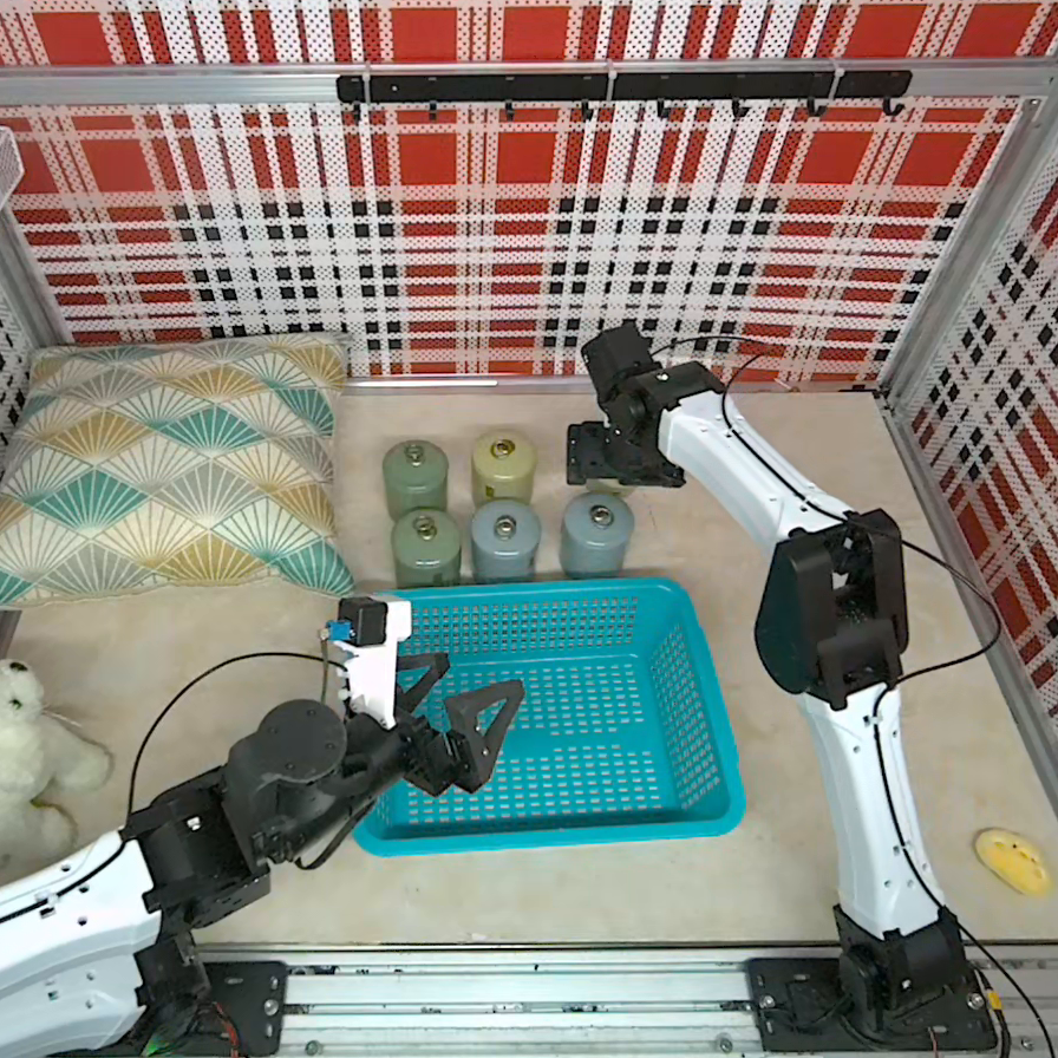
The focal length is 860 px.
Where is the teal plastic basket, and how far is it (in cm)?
(615, 732), 91.2 cm
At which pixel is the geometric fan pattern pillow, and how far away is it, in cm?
(191, 464), 93.6 cm
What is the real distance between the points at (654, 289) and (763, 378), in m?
0.228
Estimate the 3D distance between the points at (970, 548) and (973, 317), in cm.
29.9
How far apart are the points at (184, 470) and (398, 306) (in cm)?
41.3
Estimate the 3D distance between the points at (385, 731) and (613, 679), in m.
0.400
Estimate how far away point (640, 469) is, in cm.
91.2
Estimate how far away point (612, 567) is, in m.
1.040
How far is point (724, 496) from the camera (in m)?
0.696
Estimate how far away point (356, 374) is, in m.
1.292
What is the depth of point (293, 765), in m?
0.530
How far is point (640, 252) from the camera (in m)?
1.130
